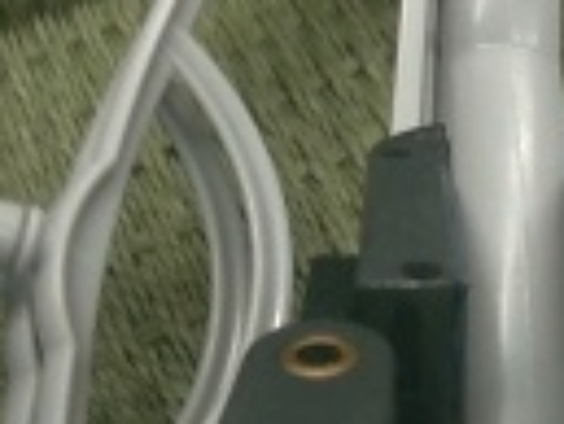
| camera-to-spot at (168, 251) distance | 27.0 cm |
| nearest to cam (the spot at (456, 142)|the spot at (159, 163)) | the spot at (456, 142) |
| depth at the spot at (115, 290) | 26.6 cm |
